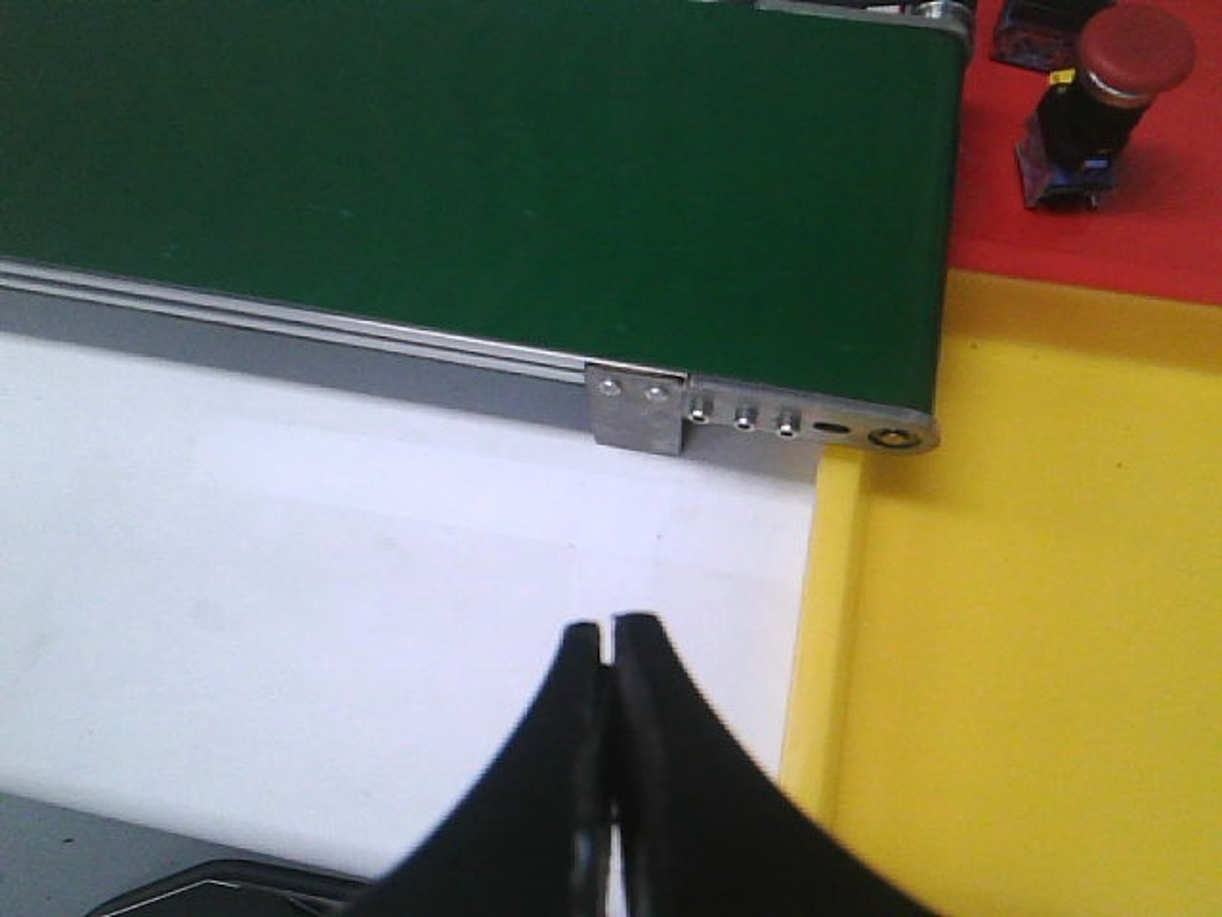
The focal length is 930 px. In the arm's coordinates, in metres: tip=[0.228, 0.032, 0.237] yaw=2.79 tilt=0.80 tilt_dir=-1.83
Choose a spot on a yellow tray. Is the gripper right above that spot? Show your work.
Yellow tray: at (1007, 702)
Spot straight below the gripper: (690, 803)
Offset right in the picture ≈ 0.108 m
Offset up in the picture ≈ 0.028 m
Picture right, in the arm's axes = (cos(yaw), sin(yaw)) = (cos(2.79), sin(2.79)) = (-0.939, 0.344)
Picture up, in the arm's axes = (-sin(yaw), cos(yaw)) = (-0.344, -0.939)
Move = offset right × picture right + offset up × picture up = 0.108 × (-0.939, 0.344) + 0.028 × (-0.344, -0.939) = (-0.111, 0.011) m
New position = tip + move = (0.228, 0.032) + (-0.111, 0.011) = (0.117, 0.043) m
Length of the move = √((-0.111)² + 0.011²) = 0.112 m
Lined up (within 0.02 m)? 0.112 ≥ 0.02, so no
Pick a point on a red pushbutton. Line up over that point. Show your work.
Red pushbutton: at (1135, 46)
Spot straight below the gripper: (690, 803)
Offset right in the picture ≈ 0.166 m
Offset up in the picture ≈ 0.225 m
Picture right, in the arm's axes = (cos(yaw), sin(yaw)) = (cos(2.79), sin(2.79)) = (-0.939, 0.344)
Picture up, in the arm's axes = (-sin(yaw), cos(yaw)) = (-0.344, -0.939)
Move = offset right × picture right + offset up × picture up = 0.166 × (-0.939, 0.344) + 0.225 × (-0.344, -0.939) = (-0.233, -0.154) m
New position = tip + move = (0.228, 0.032) + (-0.233, -0.154) = (-0.005, -0.122) m
Length of the move = √((-0.233)² + (-0.154)²) = 0.279 m
Already lined up (within 0.02 m)? 0.279 ≥ 0.02, so no
